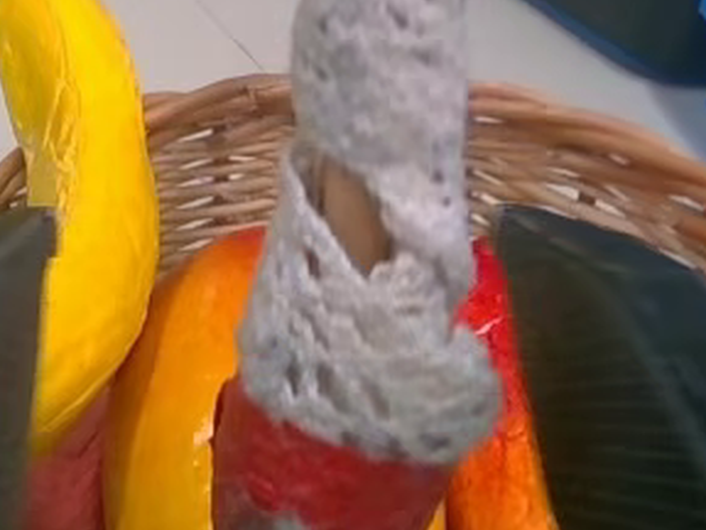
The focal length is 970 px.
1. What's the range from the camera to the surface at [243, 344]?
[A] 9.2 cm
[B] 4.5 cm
[A]
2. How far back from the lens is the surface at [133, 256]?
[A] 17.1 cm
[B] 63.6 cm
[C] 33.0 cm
[A]
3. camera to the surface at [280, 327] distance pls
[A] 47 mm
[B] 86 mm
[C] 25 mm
[B]
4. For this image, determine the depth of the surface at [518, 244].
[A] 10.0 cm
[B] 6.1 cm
[A]
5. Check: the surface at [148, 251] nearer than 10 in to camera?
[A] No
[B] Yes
[B]
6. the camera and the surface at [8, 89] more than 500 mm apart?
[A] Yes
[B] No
[B]
